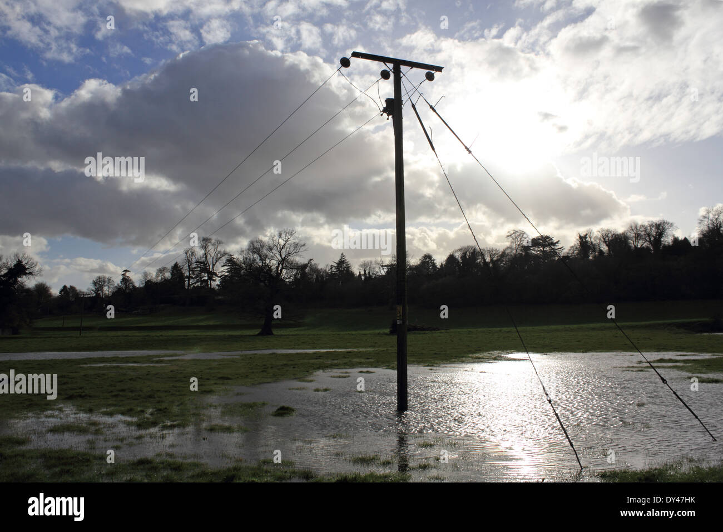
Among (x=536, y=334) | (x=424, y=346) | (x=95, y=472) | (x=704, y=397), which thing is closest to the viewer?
(x=95, y=472)

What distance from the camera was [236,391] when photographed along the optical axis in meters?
14.7

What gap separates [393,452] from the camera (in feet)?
25.1

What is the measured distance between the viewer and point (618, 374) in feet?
55.8

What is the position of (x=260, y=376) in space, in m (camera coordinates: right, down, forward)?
(-4.09, 4.45, 18.47)

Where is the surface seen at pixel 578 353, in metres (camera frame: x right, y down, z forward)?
(12.45, 5.02, 26.25)

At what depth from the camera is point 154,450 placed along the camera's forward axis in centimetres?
762

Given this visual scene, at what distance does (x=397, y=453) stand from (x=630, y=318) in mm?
67770

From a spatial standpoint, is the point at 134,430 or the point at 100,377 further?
the point at 100,377

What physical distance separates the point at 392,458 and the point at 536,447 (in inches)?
103

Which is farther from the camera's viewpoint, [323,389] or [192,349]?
[192,349]

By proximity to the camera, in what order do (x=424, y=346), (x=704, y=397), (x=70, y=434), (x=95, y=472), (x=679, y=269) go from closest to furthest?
(x=95, y=472), (x=70, y=434), (x=704, y=397), (x=424, y=346), (x=679, y=269)

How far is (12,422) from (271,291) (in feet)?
155

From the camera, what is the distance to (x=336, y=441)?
27.7 feet

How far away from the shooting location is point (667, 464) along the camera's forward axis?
257 inches

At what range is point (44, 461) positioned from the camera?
273 inches

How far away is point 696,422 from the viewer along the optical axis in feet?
30.5

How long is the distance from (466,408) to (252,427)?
5277mm

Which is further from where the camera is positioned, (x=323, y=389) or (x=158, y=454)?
(x=323, y=389)

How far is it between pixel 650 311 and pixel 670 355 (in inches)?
2110

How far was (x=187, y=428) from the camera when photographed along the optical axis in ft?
30.6

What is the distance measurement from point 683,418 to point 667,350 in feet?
63.4

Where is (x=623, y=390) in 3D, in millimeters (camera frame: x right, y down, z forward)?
(7696, 3672, 13469)
